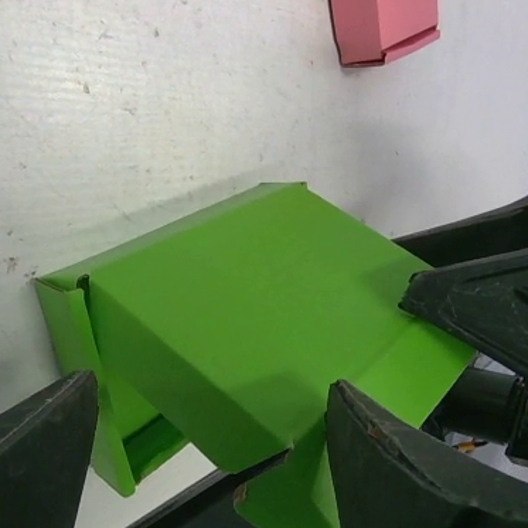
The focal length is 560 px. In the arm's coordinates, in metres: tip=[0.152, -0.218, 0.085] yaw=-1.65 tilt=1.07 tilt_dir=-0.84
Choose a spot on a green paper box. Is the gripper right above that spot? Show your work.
Green paper box: pixel (222, 320)
Where the gripper would land: (205, 386)
Offset right in the picture ≈ 0.019 m
Offset up in the picture ≈ 0.015 m
Picture right, in the arm's axes = (cos(yaw), sin(yaw)) = (cos(-1.65), sin(-1.65)) = (-0.079, -0.997)
Picture up, in the arm's axes = (-sin(yaw), cos(yaw)) = (0.997, -0.079)
Move = offset right × picture right + offset up × picture up = 0.019 × (-0.079, -0.997) + 0.015 × (0.997, -0.079) = (0.013, -0.020) m
New position = tip + move = (0.152, -0.218) + (0.013, -0.020) = (0.165, -0.238) m
Distance to move = √(0.013² + (-0.020)²) = 0.024 m
Lined up (within 0.02 m)? 0.024 ≥ 0.02, so no
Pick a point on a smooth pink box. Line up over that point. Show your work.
Smooth pink box: pixel (382, 16)
Where the gripper would land: (205, 386)
Offset right in the picture ≈ 0.175 m
Offset up in the picture ≈ 0.144 m
Picture right, in the arm's axes = (cos(yaw), sin(yaw)) = (cos(-1.65), sin(-1.65)) = (-0.079, -0.997)
Picture up, in the arm's axes = (-sin(yaw), cos(yaw)) = (0.997, -0.079)
Move = offset right × picture right + offset up × picture up = 0.175 × (-0.079, -0.997) + 0.144 × (0.997, -0.079) = (0.130, -0.186) m
New position = tip + move = (0.152, -0.218) + (0.130, -0.186) = (0.282, -0.404) m
Distance to move = √(0.130² + (-0.186)²) = 0.227 m
Already lined up (within 0.02 m)? 0.227 ≥ 0.02, so no
